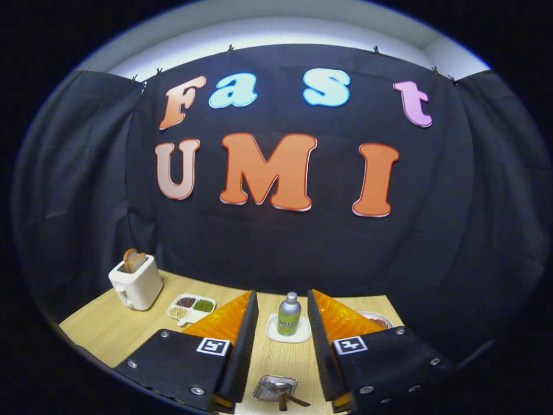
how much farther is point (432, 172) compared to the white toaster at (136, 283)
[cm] approx. 10.5 cm
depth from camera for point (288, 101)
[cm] approx. 61.6 cm
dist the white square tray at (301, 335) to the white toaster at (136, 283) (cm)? approx. 55.0 cm
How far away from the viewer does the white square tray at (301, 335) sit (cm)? approx. 42.5 cm
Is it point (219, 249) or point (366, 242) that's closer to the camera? point (366, 242)
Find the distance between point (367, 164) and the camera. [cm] approx. 60.2 cm
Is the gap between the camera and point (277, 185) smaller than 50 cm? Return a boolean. false
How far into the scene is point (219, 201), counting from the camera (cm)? approx. 76.7 cm
